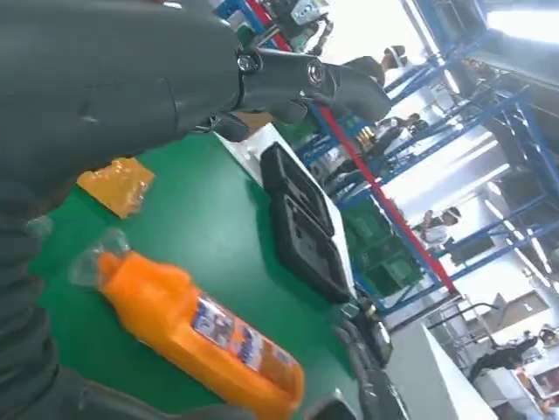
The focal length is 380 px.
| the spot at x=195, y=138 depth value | 74 cm |
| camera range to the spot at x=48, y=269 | 34 cm |
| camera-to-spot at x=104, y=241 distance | 39 cm |
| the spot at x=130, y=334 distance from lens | 37 cm |
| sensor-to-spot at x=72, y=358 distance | 32 cm |
